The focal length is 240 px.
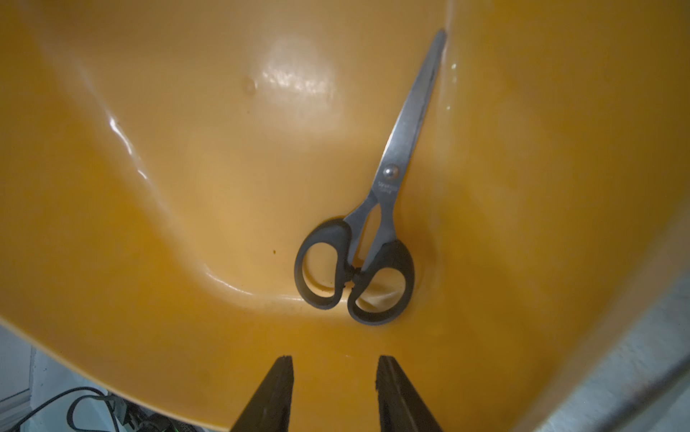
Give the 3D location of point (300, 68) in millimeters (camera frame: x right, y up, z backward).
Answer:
(-14, 54, -91)

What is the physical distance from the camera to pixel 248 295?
14.8cm

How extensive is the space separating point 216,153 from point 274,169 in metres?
0.027

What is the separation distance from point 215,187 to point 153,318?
0.072 m

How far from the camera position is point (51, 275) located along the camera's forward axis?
0.100 metres

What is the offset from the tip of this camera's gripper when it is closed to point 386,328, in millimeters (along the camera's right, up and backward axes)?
(27, -4, -40)

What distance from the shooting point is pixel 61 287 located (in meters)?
0.102

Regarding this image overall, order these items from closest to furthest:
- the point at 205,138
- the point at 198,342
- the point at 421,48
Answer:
1. the point at 421,48
2. the point at 205,138
3. the point at 198,342

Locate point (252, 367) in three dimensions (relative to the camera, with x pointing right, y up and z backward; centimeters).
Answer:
(-4.5, -7.1, -12.9)

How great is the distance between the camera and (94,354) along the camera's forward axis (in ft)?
0.346

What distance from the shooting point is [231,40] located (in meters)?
0.090

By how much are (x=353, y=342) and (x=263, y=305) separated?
0.188 ft

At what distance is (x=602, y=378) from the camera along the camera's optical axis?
0.099m

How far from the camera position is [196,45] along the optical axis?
93 millimetres

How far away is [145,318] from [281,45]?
13.5 cm

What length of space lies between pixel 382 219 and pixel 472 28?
7.1cm

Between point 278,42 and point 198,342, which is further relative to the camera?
point 198,342

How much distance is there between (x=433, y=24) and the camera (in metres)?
0.080

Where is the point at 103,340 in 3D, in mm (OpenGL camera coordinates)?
(-106, -49, -109)

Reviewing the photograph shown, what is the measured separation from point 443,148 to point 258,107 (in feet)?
0.252

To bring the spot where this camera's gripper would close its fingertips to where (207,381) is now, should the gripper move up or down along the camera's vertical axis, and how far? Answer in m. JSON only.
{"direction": "down", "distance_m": 0.024}

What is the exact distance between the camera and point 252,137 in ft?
0.348

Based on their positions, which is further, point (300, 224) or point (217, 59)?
point (300, 224)

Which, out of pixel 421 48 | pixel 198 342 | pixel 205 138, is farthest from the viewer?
pixel 198 342

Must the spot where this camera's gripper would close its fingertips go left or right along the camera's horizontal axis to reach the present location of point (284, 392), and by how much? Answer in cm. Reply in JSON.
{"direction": "left", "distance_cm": 1.8}

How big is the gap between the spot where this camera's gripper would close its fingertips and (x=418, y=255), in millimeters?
60

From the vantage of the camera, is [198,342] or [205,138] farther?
[198,342]
